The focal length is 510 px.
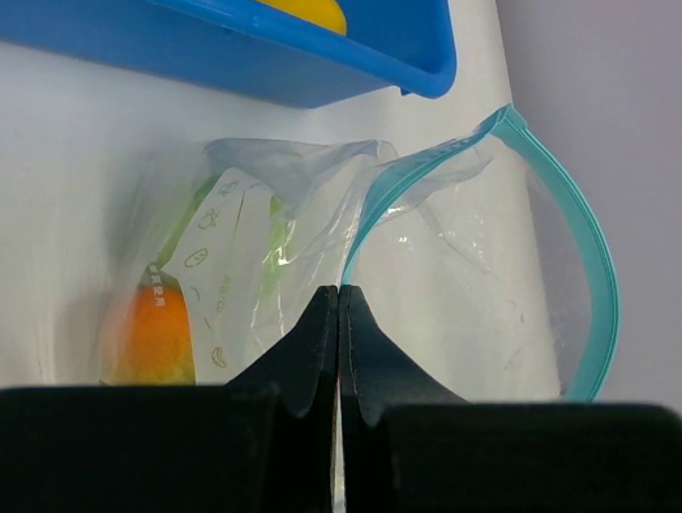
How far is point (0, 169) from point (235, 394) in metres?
0.289

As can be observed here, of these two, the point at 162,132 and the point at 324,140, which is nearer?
the point at 162,132

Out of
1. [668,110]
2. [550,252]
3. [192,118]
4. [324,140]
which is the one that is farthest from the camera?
[550,252]

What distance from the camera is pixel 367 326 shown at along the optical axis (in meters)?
0.113

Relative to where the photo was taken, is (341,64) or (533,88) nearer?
(341,64)

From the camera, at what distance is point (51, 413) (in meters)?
0.034

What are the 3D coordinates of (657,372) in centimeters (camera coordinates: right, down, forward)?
(40.9, 15.0, 66.4)

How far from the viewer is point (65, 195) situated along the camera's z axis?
28.3 cm

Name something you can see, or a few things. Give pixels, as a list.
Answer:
- crinkly clear zip-top bag (433, 286)

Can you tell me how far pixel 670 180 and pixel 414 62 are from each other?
0.461 metres

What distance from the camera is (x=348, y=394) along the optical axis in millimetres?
78

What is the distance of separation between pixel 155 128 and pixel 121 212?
6.3 centimetres

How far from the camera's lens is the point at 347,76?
1.119 ft

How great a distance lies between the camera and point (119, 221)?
0.993ft

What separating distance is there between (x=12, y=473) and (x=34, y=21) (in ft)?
0.936

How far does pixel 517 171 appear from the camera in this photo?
29.25 inches

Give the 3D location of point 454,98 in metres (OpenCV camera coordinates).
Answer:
(0.141, -0.197, 0.628)

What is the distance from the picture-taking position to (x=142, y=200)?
31.5 centimetres
